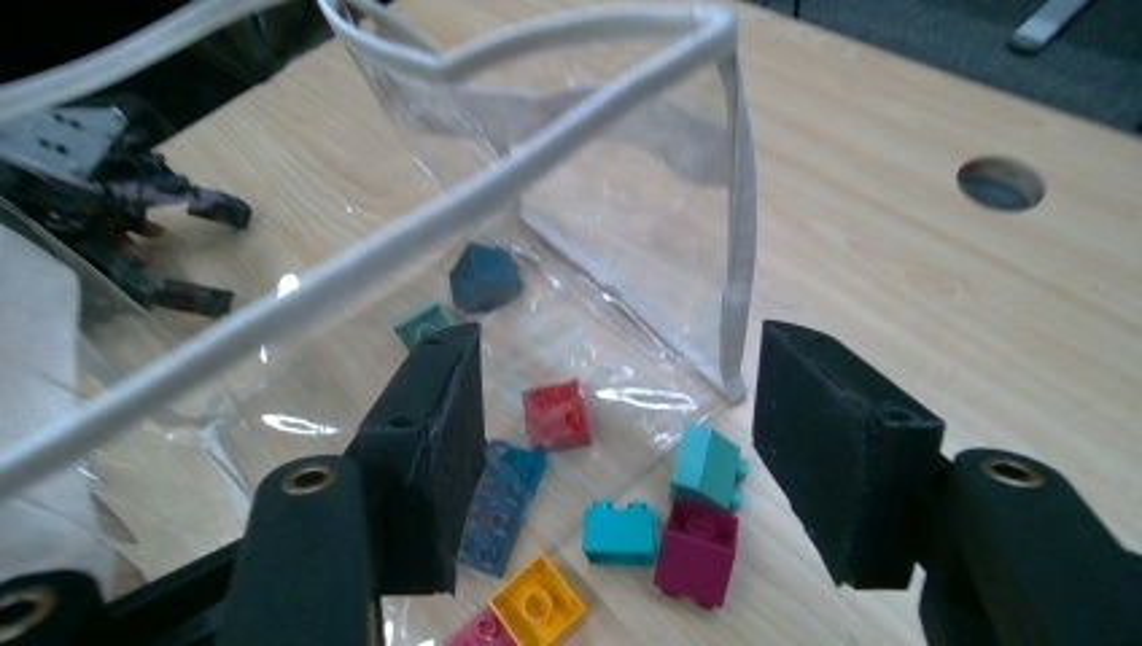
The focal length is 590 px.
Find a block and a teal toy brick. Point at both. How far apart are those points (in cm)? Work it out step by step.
Block: at (615, 528), depth ~ 25.9 cm
Teal toy brick: at (712, 467), depth ~ 27.2 cm
Difference in the image plane ~ 5.2 cm
Depth difference = 27.2 - 25.9 = 1.3 cm
Total distance = sqrt(difference in the image plane**2 + depth difference**2) = sqrt(5.2**2 + 1.3**2) = 5.4 cm
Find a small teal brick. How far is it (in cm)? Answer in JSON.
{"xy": [429, 316], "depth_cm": 34.9}
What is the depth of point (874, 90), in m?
0.432
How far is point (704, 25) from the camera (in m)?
0.163
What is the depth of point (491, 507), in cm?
29.1
